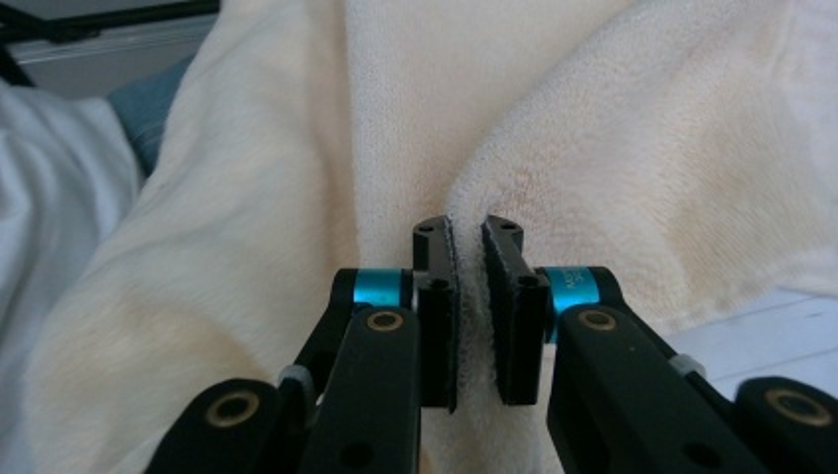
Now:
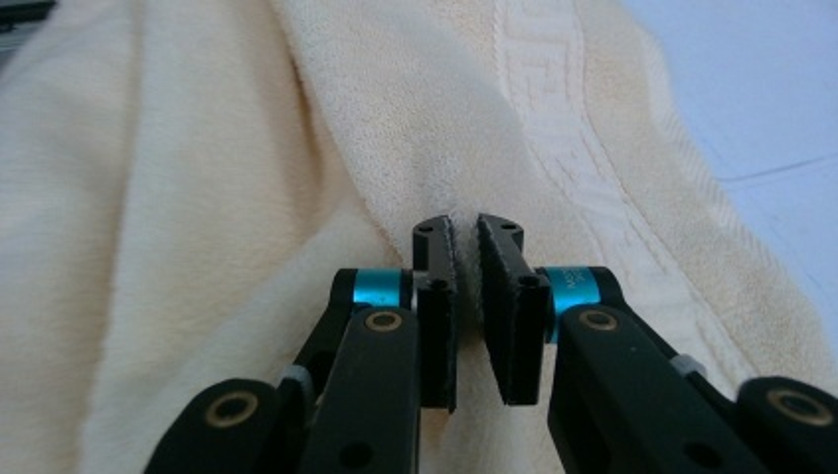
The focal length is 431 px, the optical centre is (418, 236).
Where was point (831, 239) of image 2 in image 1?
out of view
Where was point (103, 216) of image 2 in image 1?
[304, 174]
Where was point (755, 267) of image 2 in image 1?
out of view
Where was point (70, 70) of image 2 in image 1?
[265, 51]
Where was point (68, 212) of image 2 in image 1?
[278, 169]
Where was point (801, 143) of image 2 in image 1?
out of view
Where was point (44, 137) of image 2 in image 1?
[253, 106]
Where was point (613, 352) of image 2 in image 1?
on the gripper
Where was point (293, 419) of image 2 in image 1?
on the gripper
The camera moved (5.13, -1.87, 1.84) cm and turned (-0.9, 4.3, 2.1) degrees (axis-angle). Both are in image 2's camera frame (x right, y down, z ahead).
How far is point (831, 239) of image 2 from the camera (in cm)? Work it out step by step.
In image 1: out of view, so can't triangulate
Depth ≈ 18.0 cm
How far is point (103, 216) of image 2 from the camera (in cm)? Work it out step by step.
In image 1: (304, 174)
Lens distortion: small
With the camera's turn undone = (304, 174) rotated by (0.9, -4.3, -2.1) degrees = (266, 170)
Shift in x = 266 - 103 = 163 px
Pixels from centre = 266 - 418 = -152 px
Depth = (focal length * move right - pixels from centre * move ahead) / shift = (431 * 5.13 - (-152) * 1.84) / 163 = (2211.03 - (-279.68)) / 163 = 2490.71 / 163 = 15.3 cm
